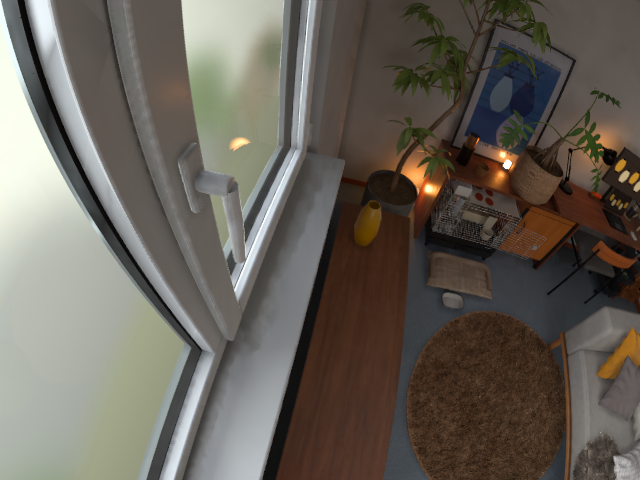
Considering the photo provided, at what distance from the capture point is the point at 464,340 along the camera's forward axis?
72.49 inches

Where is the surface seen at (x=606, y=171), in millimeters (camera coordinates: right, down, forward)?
(2479, -593, 1760)

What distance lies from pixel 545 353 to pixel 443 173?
1.616 metres

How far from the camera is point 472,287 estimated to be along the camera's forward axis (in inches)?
80.95

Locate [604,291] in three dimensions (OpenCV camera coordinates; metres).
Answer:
(2.831, 0.512, 2.064)

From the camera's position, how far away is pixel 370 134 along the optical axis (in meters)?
2.213

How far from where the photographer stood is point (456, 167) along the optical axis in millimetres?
1853

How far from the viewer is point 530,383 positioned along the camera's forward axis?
5.422 feet

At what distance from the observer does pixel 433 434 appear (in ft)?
4.774

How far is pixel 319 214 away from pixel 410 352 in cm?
134.7

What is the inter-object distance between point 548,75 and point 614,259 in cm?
145.9

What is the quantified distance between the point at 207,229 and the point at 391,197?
188.7cm

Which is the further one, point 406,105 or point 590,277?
point 590,277

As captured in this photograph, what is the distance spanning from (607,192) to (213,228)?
309.4 cm

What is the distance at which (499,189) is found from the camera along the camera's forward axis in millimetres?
1784

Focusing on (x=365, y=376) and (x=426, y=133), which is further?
(x=426, y=133)

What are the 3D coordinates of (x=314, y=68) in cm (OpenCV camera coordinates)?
(-1.4, -44.1, 70.0)

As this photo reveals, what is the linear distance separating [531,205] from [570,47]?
117.8 centimetres

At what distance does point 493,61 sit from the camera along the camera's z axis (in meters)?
1.485

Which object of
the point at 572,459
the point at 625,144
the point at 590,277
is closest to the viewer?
the point at 572,459

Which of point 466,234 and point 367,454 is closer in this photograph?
point 367,454

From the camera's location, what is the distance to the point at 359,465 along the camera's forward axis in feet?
3.511

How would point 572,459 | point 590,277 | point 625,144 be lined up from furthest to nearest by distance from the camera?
point 590,277
point 625,144
point 572,459
